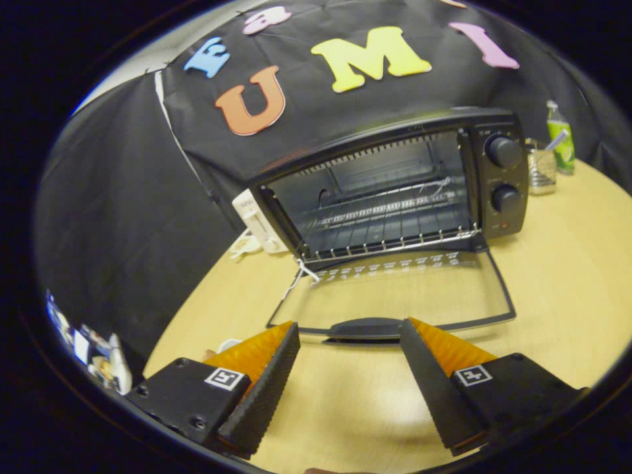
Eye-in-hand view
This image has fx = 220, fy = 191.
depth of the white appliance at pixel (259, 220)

40.5 cm

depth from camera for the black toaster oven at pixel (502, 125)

11.5 cm

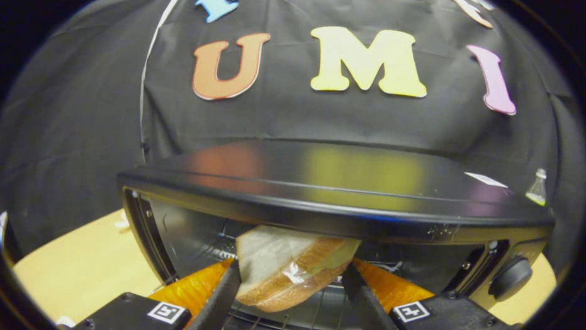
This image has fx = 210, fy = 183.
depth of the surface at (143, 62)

66.1 cm

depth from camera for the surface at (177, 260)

16.6 cm

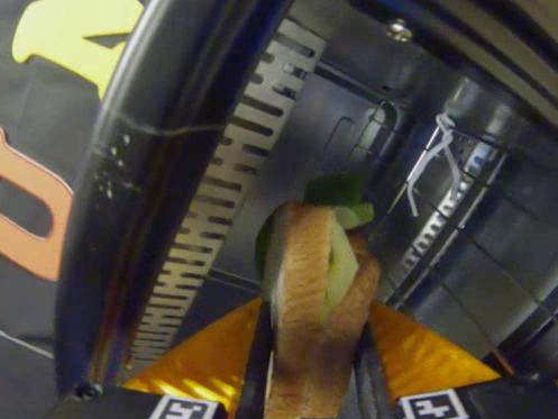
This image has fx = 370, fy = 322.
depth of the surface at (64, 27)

45.6 cm

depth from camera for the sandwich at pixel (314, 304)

11.8 cm

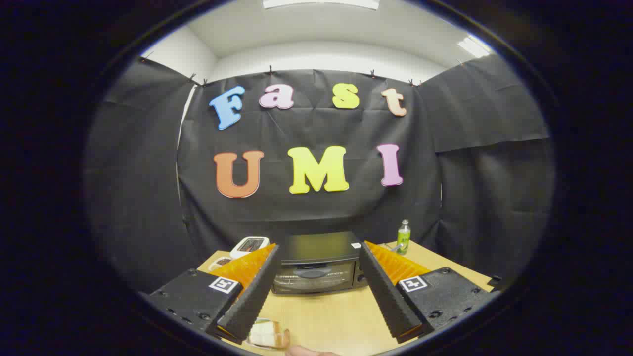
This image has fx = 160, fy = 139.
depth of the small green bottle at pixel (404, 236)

63.0 cm

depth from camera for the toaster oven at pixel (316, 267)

39.9 cm

